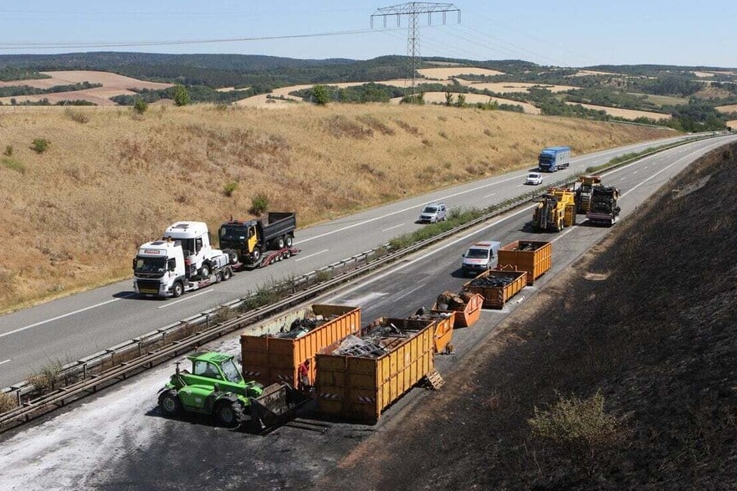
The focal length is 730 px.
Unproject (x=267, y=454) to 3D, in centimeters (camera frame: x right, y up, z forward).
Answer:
(-266, -550, 1924)

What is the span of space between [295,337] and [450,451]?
7051 millimetres

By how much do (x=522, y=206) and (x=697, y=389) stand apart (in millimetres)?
48441

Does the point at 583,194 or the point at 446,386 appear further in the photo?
the point at 583,194

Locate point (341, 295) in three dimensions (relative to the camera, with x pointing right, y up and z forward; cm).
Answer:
(-131, -246, 3580)

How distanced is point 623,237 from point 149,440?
3515 centimetres

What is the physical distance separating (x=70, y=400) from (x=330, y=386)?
852cm

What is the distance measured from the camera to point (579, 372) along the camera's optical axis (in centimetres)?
2195

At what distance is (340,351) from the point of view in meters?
22.3

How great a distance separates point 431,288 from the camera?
121ft

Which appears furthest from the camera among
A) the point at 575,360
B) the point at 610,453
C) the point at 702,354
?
the point at 575,360

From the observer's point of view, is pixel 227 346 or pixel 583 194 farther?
pixel 583 194

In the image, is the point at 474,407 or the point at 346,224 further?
the point at 346,224

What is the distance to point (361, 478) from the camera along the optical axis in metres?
17.8

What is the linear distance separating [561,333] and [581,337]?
6.46 feet

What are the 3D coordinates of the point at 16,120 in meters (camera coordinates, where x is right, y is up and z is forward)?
(-28.29, 10.08, 59.13)

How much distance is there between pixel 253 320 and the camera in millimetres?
31277

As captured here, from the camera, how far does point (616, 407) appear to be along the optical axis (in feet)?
60.4

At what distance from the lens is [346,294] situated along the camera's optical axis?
1424 inches

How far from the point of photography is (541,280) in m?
37.8

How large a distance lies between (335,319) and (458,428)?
638cm

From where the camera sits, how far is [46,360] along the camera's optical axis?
1063 inches

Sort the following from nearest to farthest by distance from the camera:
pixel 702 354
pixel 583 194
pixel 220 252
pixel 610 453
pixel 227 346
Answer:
pixel 610 453 → pixel 702 354 → pixel 227 346 → pixel 220 252 → pixel 583 194
